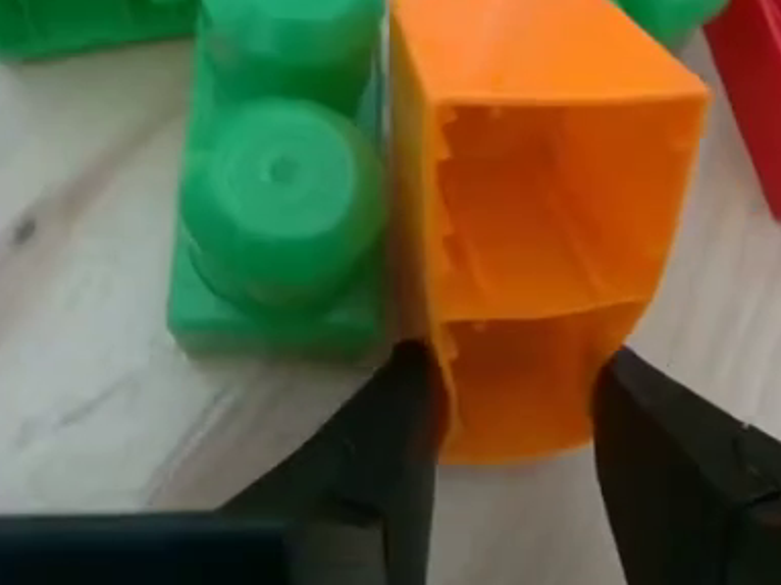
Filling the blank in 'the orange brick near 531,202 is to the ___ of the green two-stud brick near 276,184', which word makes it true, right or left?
right
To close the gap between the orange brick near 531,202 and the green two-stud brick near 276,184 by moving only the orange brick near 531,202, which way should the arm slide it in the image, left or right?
left
